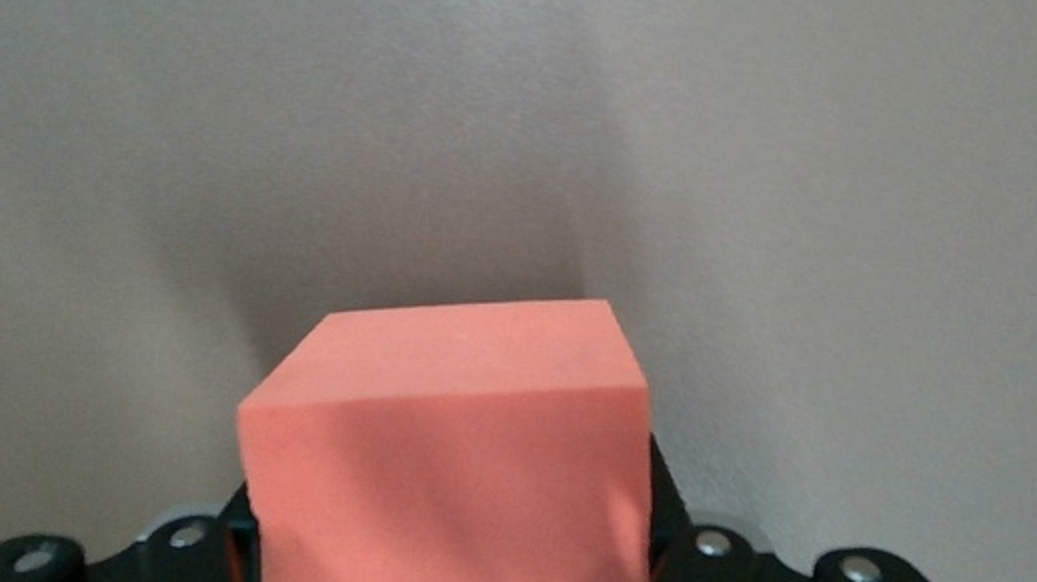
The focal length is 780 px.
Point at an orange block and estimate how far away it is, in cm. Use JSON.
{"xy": [447, 457], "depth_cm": 11.6}
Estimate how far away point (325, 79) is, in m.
0.179
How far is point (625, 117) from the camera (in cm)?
18.1
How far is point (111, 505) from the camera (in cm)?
18.6
